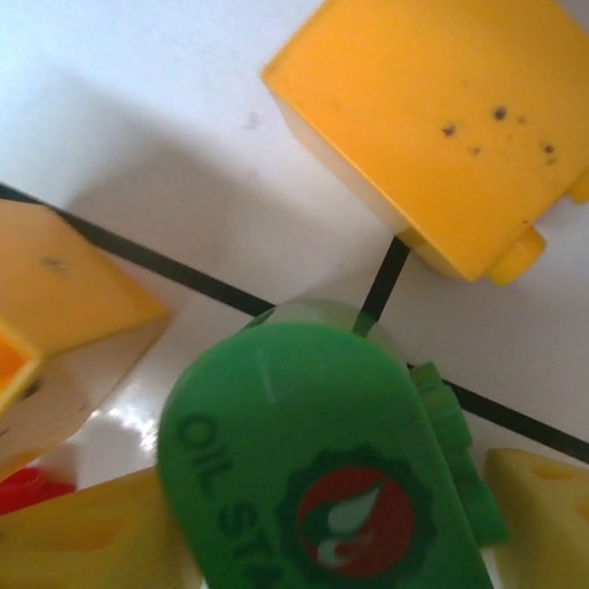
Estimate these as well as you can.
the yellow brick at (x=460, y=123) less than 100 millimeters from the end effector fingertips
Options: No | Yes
Yes
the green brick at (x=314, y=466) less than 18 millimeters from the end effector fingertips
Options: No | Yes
No
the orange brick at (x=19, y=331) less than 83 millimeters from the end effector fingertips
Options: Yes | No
Yes
